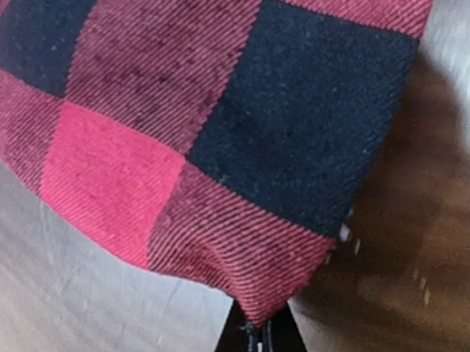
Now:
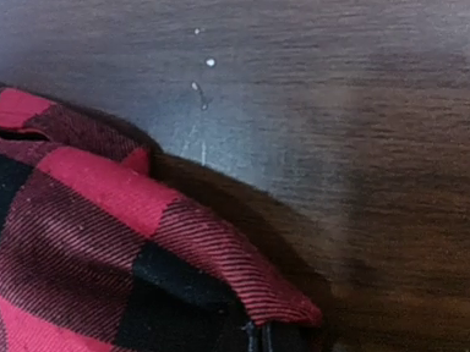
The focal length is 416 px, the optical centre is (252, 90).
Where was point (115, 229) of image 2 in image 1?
out of view
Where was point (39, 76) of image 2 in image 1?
out of view
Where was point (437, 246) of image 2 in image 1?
moved
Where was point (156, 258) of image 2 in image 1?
moved
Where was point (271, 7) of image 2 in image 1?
out of view
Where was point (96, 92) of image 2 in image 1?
out of view
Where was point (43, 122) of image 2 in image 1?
out of view
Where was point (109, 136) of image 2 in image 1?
out of view
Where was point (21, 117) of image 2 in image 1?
out of view
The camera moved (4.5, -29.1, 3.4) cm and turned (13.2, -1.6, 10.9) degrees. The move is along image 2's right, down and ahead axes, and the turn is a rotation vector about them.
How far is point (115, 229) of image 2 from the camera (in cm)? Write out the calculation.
Same point in image 1: out of view, so can't triangulate
Estimated depth ≈ 9.5 cm
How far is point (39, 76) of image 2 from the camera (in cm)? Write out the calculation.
Same point in image 1: out of view, so can't triangulate
Estimated depth ≈ 16.0 cm
